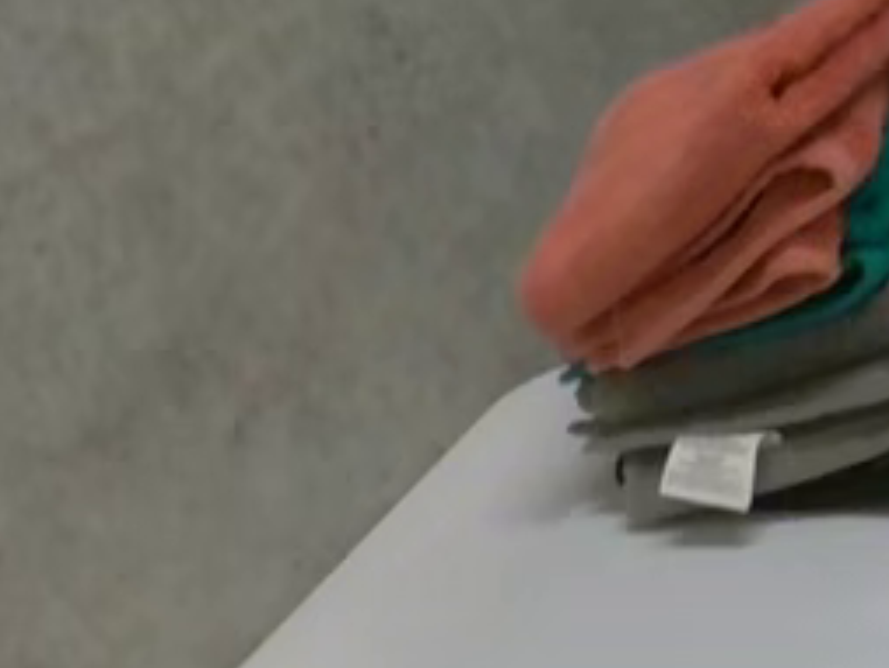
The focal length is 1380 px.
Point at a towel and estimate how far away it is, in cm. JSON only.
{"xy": [831, 424], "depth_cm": 57.1}
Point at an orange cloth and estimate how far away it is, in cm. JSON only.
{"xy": [701, 222], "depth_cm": 56.9}
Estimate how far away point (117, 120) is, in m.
0.821
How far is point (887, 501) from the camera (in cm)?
57.3
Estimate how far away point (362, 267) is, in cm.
93.3
